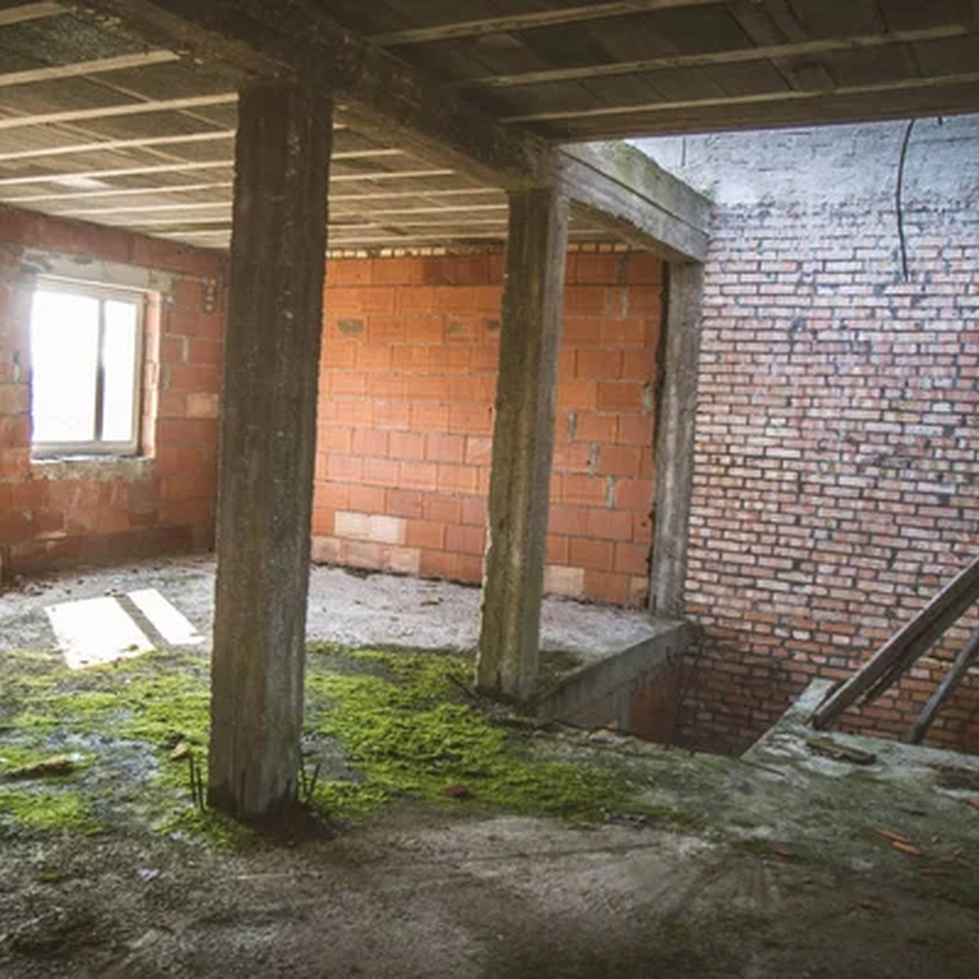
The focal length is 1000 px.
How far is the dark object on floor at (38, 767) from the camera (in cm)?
370.0
